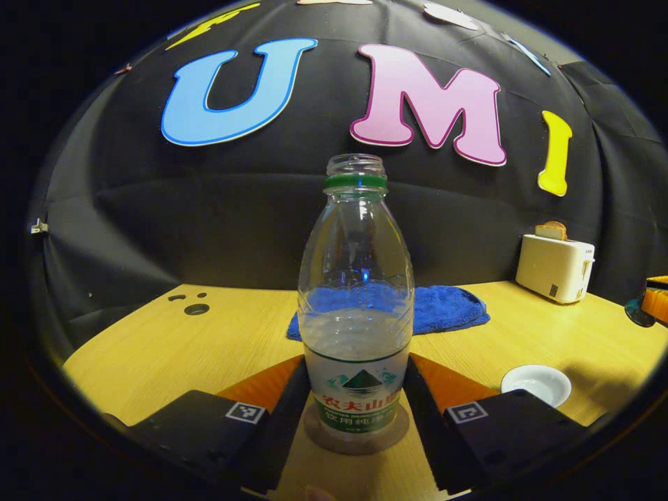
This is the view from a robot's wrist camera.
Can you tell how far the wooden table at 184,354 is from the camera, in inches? 9.1 in.
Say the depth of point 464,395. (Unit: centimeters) 7.1 cm.
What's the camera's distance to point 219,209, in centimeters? 37.2 cm.
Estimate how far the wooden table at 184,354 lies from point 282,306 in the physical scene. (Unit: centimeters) 21.8 cm.
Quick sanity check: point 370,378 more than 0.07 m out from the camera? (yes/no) Yes.
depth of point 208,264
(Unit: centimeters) 43.5 cm.
